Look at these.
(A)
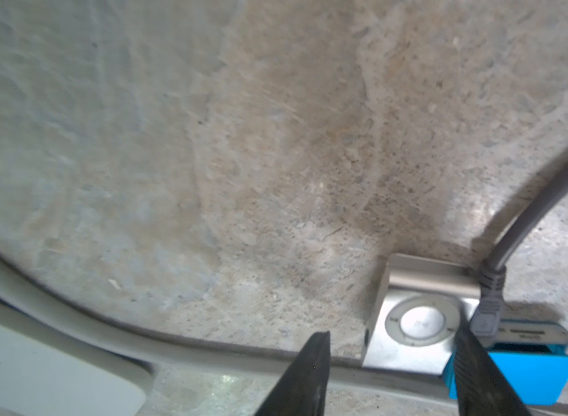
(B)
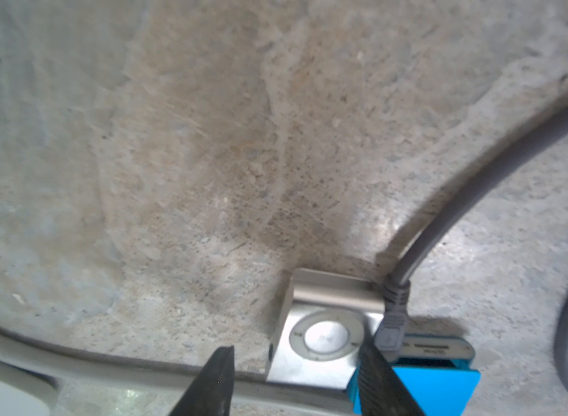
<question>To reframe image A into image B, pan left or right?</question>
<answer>right</answer>
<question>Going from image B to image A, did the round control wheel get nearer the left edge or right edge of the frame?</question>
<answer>right edge</answer>
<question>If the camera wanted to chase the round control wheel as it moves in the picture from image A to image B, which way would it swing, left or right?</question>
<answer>left</answer>
